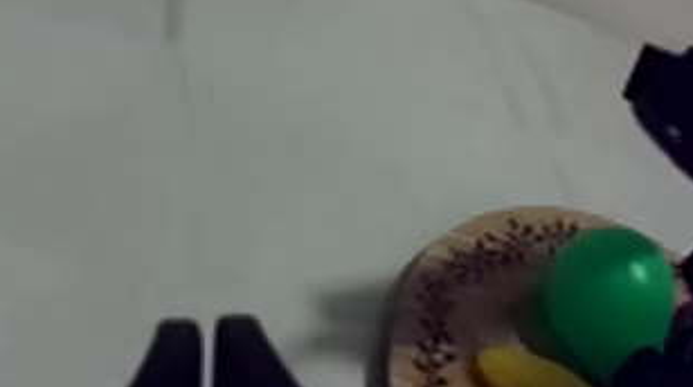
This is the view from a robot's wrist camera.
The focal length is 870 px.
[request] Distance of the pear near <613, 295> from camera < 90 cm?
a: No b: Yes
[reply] b
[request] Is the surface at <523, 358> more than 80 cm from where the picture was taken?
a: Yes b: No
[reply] b
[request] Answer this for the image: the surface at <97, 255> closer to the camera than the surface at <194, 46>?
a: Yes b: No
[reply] a
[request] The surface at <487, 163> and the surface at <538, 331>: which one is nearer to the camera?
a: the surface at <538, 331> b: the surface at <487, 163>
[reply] a
